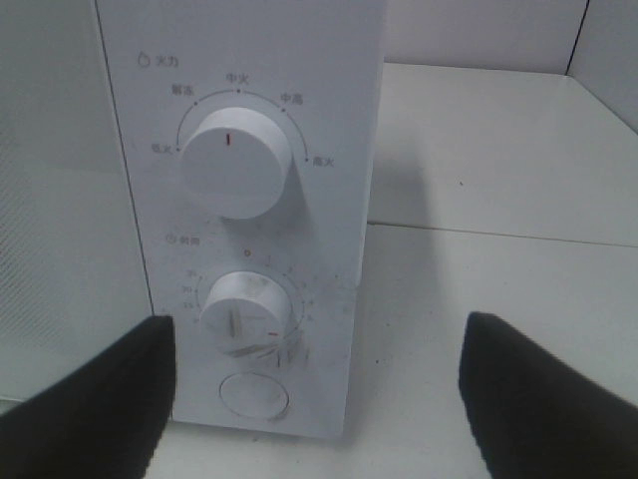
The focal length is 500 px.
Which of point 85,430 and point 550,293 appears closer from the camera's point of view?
point 85,430

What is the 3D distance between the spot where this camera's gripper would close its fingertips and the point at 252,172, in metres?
0.072

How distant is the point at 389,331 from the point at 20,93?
0.275 m

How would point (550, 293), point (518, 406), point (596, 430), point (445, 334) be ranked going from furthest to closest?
point (550, 293), point (445, 334), point (518, 406), point (596, 430)

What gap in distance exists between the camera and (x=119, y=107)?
0.180 meters

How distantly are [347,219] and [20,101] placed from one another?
128mm

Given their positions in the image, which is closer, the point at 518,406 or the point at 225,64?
the point at 518,406

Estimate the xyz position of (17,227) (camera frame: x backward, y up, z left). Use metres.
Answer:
(-0.215, -0.003, 0.129)

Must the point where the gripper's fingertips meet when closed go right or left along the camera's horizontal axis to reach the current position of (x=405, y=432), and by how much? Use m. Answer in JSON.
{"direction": "right", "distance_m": 0.051}

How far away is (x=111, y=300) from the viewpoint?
23.2 centimetres

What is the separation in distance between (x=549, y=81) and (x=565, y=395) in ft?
3.261

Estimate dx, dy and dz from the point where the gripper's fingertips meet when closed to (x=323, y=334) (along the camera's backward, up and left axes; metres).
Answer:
(-0.108, -0.021, -0.002)

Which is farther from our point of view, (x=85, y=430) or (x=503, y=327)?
(x=503, y=327)

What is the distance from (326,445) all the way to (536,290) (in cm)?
23.2

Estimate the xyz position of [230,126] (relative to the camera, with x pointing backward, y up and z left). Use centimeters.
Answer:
(-16.3, 3.1, 2.9)

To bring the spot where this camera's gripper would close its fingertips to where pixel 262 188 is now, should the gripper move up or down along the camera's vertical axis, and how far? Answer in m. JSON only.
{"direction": "up", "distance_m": 0.042}

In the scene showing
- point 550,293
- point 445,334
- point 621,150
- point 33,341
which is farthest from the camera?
point 621,150

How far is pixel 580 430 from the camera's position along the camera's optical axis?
7.3 centimetres

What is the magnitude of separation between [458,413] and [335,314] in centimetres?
14.1

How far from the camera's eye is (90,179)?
0.650 feet

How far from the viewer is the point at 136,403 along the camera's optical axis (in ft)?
0.311

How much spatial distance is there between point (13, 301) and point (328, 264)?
0.506 ft

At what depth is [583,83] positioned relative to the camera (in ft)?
3.009

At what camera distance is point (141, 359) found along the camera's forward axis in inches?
3.79

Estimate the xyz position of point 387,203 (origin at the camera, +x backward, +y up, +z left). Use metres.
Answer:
(-0.525, 0.018, -0.072)

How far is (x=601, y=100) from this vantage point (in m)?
0.846

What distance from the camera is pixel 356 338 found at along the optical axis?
14.09 inches
